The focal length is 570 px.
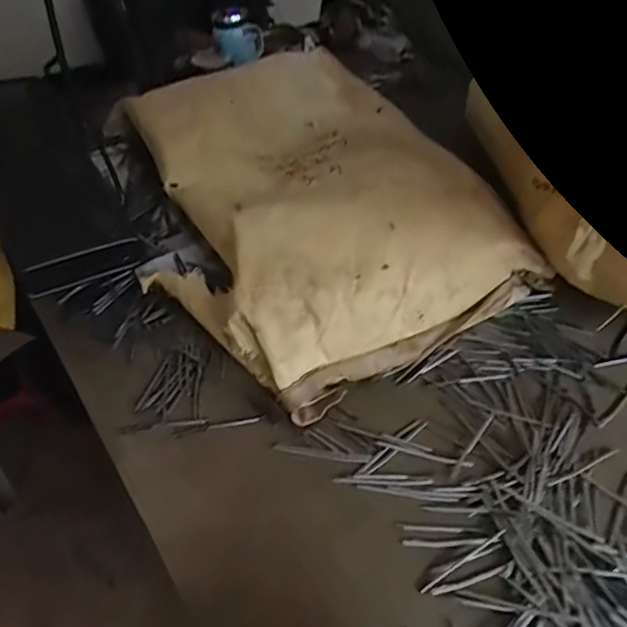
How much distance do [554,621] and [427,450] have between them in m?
0.197

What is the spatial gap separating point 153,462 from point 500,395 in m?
0.407

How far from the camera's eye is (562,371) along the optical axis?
0.715 meters

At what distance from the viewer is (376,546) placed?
55.2cm

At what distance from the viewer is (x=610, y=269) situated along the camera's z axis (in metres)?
0.662

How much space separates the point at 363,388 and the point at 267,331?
0.466 ft

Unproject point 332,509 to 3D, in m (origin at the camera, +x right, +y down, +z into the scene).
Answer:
(0.019, 0.199, 0.575)

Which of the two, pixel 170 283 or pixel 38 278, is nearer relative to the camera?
pixel 38 278

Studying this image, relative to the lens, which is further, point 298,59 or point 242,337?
point 298,59

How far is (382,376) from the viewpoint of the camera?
692 mm

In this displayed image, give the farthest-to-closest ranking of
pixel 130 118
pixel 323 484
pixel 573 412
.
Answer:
pixel 130 118
pixel 573 412
pixel 323 484

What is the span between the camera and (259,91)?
1.073 m

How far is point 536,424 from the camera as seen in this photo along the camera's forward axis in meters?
0.652

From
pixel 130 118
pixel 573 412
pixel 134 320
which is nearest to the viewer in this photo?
pixel 573 412

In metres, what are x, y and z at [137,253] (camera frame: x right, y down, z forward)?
(-0.235, -0.080, 0.757)

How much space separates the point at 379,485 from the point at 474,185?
44.2 cm

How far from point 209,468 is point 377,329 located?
249 millimetres

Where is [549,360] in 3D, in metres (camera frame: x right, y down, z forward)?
(0.302, 0.060, 0.727)

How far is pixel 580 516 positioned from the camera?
1.870 feet

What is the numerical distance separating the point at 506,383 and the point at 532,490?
145mm

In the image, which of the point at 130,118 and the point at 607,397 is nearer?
the point at 607,397

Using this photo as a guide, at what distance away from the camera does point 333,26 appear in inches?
61.47

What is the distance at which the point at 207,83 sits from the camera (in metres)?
1.015
